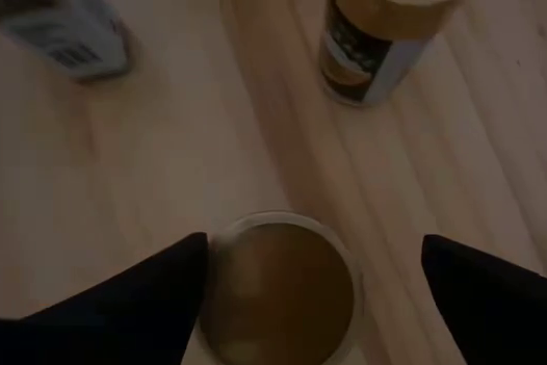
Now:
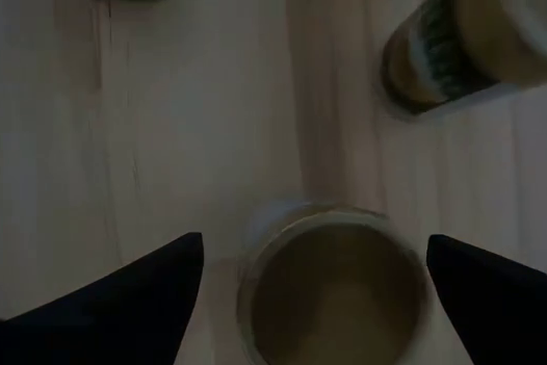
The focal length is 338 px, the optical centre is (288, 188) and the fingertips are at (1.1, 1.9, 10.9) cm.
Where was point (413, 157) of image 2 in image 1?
[377, 140]
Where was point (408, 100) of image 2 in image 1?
[347, 88]
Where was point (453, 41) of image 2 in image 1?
[344, 22]
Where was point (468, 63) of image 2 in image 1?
[362, 34]
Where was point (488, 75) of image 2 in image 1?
[381, 39]
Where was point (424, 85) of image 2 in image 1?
[350, 70]
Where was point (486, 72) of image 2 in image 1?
[378, 37]
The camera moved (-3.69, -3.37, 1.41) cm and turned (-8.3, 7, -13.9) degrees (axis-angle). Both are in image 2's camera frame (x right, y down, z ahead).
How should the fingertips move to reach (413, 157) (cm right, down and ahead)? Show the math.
Match in image 1: (377, 140)
Lens distortion: small
With the camera's turn undone = (377, 140) rotated by (8.3, -7, 13.9) degrees = (351, 109)
Disparity in x = 351 - 413 = -62 px
Pixels from centre = 351 - 288 = 63 px
Depth = (focal length × move right - pixels from centre × move ahead) / disparity = (338 × (-3.69) - 63 × 1.41) / (-62) = (-1247.22 - 88.83) / (-62) = -1336.05 / (-62) = 21.5 cm
Right of the camera = (x - centre x) × depth / focal length = (413 - 288) × 21.5 / 338 = 8.0 cm
Down from the camera = (y - centre y) × depth / focal length = (157 - 188) × 21.5 / 338 = -2.0 cm
From the fingertips = (right, down, depth) - fingertips = (8.0, -2.0, 21.5) - (1.1, 1.9, 10.9) = (6.9, -3.9, 10.6) cm
Between the fingers? no
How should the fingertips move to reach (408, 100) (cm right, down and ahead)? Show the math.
Match in image 1: (347, 88)
Lens distortion: small
With the camera's turn undone = (347, 88) rotated by (8.3, -7, 13.9) degrees = (336, 48)
Disparity in x = 336 - 408 = -72 px
Pixels from centre = 336 - 288 = 48 px
Depth = (focal length × move right - pixels from centre × move ahead) / disparity = (338 × (-3.69) - 48 × 1.41) / (-72) = (-1247.22 - 67.68) / (-72) = -1314.9 / (-72) = 18.3 cm
Right of the camera = (x - centre x) × depth / focal length = (408 - 288) × 18.3 / 338 = 6.5 cm
Down from the camera = (y - centre y) × depth / focal length = (100 - 188) × 18.3 / 338 = -4.8 cm
From the fingertips = (right, down, depth) - fingertips = (6.5, -4.8, 18.3) - (1.1, 1.9, 10.9) = (5.4, -6.7, 7.4) cm
Between the fingers? no
